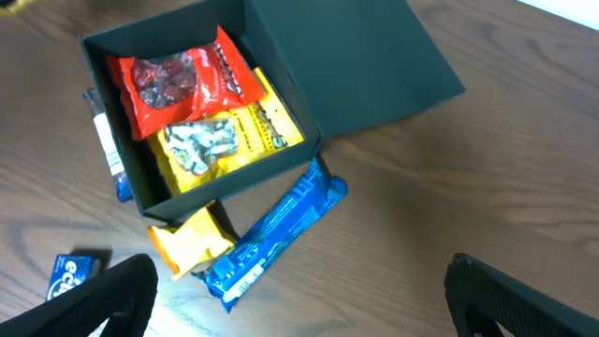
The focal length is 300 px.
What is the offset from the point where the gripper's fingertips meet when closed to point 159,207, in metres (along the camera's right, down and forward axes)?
(-0.120, 0.000, 0.170)

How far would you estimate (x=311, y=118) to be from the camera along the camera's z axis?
0.30 metres

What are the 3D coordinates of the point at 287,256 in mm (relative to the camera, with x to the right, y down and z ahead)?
(-10, 99, 340)

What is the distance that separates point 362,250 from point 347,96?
0.19 m

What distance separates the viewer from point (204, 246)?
306mm

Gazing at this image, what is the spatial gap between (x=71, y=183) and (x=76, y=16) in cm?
22.7

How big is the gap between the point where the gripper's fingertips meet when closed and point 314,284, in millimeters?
258

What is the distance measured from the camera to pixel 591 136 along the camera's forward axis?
0.42m

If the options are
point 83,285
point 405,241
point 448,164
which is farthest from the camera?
point 448,164

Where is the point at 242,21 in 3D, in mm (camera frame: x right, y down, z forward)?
(-66, -179, 369)

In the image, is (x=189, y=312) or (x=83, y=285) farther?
(x=189, y=312)

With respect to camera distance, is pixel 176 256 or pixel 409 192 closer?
pixel 176 256

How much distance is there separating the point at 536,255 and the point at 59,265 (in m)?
0.53

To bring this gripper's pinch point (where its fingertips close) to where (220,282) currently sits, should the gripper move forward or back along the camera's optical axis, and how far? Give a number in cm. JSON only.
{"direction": "forward", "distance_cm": 19.1}

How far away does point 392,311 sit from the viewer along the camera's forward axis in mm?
334

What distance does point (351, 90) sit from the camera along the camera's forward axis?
0.40 metres

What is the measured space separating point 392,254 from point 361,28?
11.93 inches

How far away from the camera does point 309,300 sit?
0.33m

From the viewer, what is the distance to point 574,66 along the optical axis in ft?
1.46

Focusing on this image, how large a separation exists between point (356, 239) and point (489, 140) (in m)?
0.23

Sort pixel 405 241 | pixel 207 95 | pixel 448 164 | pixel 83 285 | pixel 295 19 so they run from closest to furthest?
pixel 83 285, pixel 207 95, pixel 405 241, pixel 448 164, pixel 295 19

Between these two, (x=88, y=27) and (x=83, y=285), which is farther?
(x=88, y=27)

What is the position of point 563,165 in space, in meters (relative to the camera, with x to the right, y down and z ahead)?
(0.357, -0.003, 0.401)

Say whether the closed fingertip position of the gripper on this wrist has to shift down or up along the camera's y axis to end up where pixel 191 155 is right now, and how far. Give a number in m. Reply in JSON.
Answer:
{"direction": "up", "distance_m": 0.047}

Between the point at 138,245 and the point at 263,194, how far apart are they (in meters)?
0.15

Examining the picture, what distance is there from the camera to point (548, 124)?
416 mm

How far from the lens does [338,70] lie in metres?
0.40
